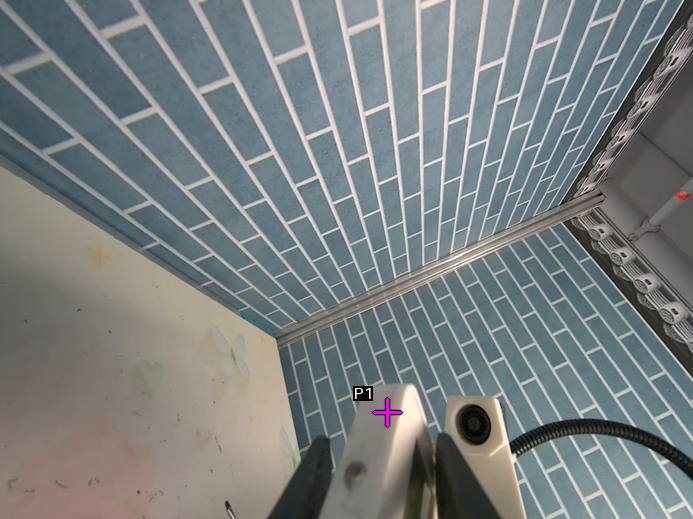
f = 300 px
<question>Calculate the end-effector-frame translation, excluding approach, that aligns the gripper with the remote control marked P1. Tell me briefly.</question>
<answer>Approximately 3 millimetres right and 21 millimetres up.</answer>
